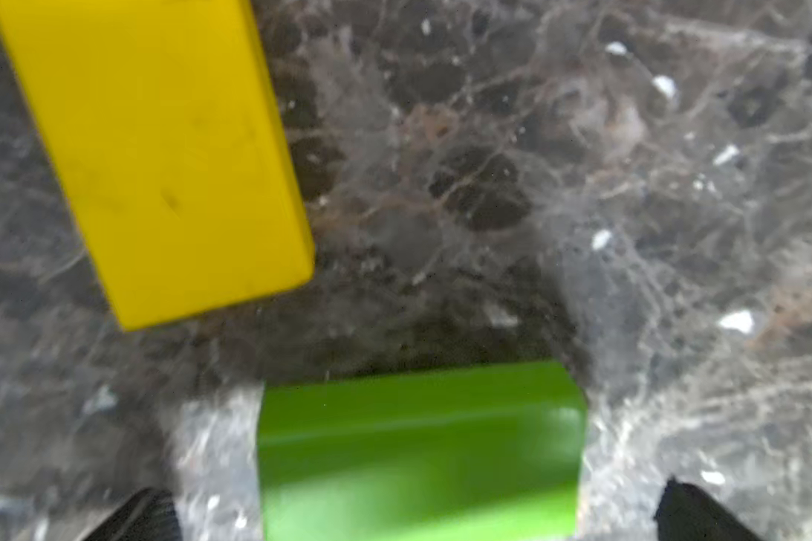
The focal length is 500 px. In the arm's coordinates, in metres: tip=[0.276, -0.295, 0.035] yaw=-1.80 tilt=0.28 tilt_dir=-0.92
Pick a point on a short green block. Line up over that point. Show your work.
Short green block: at (420, 469)
Where the gripper would land: (411, 507)
Gap right in the picture ≈ 0.001 m
Gap up in the picture ≈ 0.015 m
Picture right, in the arm's axes = (cos(yaw), sin(yaw)) = (cos(-1.80), sin(-1.80)) = (-0.227, -0.974)
Picture up, in the arm's axes = (-sin(yaw), cos(yaw)) = (0.974, -0.227)
Move = gap right * picture right + gap up * picture up = 0.001 * (-0.227, -0.974) + 0.015 * (0.974, -0.227) = (0.014, -0.004) m
Target = tip + move = (0.276, -0.295) + (0.014, -0.004) = (0.290, -0.299) m
Length of the move = sqrt(0.014^2 + (-0.004)^2) = 0.015 m
Already lined up (within 0.02 m)? 0.015 < 0.02, so yes
